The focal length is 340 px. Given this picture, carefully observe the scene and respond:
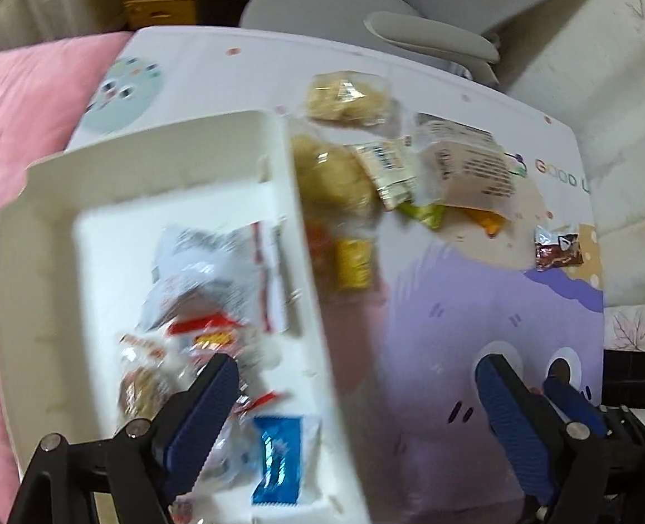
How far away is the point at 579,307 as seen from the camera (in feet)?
1.055

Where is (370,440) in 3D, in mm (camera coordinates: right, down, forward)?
(38, 150, 258)

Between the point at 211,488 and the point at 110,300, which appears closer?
the point at 211,488

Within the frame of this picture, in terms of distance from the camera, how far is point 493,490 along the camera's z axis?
25.5 centimetres

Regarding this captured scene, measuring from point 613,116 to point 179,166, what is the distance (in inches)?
21.83

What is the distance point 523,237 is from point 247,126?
0.301 metres

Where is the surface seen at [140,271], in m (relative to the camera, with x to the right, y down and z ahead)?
(-0.157, 0.007, 0.266)

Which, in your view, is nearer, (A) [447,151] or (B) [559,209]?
(A) [447,151]

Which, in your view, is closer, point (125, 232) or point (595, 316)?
point (125, 232)

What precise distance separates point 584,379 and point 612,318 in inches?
3.45

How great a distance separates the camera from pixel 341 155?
28.0 cm

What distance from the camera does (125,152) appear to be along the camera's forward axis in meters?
0.222

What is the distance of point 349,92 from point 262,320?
8.80 inches

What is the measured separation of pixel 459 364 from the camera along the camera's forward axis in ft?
0.935

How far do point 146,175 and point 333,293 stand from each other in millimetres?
189

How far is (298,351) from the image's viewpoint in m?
0.265

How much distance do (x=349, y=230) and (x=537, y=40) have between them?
0.496 meters

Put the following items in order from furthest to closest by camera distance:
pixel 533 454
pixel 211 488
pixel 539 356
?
pixel 539 356, pixel 211 488, pixel 533 454

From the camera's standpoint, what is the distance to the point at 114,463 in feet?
0.204

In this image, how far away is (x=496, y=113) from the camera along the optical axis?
0.376 m

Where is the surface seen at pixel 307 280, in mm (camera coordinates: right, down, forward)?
(-9, 11, 199)

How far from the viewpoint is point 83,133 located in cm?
29.0

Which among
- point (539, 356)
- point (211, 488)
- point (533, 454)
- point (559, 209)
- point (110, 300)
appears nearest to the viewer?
point (533, 454)
